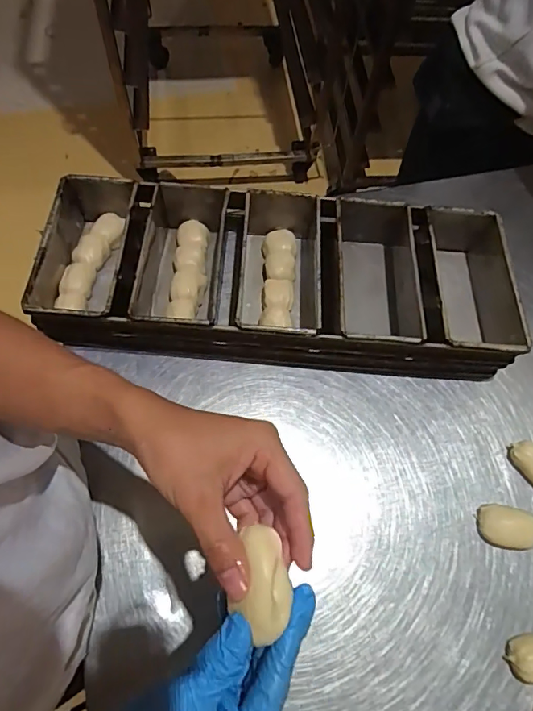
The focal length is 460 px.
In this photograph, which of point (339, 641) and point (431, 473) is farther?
point (431, 473)

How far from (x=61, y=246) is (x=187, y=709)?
569mm

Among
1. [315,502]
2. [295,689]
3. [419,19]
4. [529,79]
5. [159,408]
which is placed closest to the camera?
[159,408]

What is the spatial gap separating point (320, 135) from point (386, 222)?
1165mm

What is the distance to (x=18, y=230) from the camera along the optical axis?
6.028ft

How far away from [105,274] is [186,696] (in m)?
0.526

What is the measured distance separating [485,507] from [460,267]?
1.154 feet

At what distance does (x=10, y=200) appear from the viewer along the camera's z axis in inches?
73.47

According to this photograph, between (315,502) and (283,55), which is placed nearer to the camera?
(315,502)

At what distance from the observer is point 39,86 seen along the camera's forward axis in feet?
7.387

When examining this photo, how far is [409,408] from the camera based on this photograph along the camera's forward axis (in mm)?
611

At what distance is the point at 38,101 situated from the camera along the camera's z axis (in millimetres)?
2222

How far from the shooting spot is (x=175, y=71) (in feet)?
7.951

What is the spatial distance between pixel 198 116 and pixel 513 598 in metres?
2.171

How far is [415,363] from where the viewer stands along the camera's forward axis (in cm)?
60.2

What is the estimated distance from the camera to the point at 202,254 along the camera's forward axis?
0.653 metres

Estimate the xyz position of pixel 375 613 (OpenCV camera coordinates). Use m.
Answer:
(0.116, 0.271, 0.518)

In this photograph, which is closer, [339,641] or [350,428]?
[339,641]

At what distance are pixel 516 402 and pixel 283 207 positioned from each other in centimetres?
40.5

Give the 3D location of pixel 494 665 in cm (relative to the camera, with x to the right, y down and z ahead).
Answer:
(23.4, 31.5, 50.6)

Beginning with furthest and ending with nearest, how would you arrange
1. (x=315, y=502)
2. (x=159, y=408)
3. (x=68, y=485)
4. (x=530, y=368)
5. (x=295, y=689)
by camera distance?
(x=530, y=368), (x=315, y=502), (x=295, y=689), (x=68, y=485), (x=159, y=408)

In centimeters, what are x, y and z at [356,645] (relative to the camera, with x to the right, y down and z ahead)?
(9.2, 29.7, 50.6)

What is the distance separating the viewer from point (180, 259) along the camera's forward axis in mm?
639
